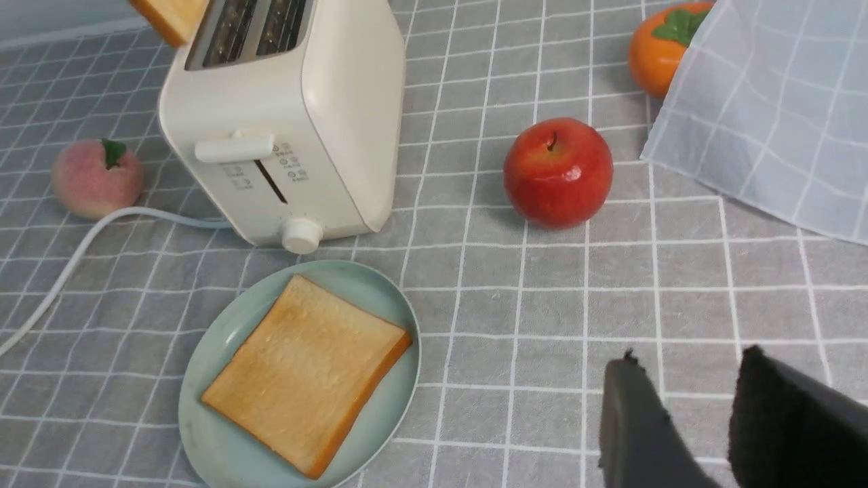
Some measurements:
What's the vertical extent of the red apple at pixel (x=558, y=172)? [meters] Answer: 0.074 m
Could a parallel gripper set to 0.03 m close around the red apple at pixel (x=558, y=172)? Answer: no
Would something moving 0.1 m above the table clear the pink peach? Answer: yes
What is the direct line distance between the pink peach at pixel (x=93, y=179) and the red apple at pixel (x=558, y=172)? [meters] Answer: 0.433 m
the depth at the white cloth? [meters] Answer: 0.467 m
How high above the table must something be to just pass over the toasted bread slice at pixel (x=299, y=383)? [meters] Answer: 0.023 m
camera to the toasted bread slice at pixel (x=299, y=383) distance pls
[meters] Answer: 0.444 m
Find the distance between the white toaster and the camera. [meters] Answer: 0.402 m
